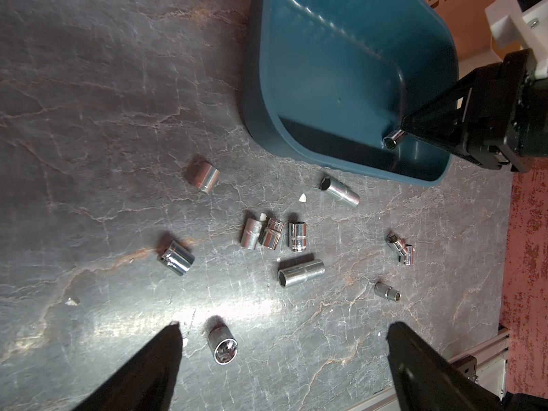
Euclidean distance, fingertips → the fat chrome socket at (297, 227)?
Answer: about 13.0 cm
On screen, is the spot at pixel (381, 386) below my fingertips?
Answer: yes
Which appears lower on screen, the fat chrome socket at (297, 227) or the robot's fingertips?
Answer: the robot's fingertips
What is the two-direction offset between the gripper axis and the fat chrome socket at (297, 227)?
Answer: right by 1.3 cm and down by 3.1 cm
